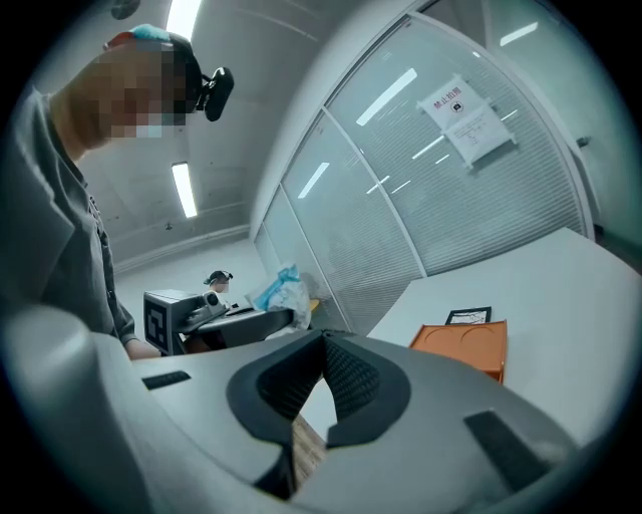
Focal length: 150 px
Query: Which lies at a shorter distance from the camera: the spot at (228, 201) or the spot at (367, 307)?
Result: spot at (367, 307)
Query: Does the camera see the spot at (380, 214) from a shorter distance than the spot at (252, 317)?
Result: No.
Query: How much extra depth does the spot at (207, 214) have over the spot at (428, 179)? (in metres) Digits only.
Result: 2.20
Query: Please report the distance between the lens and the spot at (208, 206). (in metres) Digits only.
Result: 3.14
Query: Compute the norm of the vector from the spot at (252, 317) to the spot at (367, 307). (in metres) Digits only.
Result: 1.49
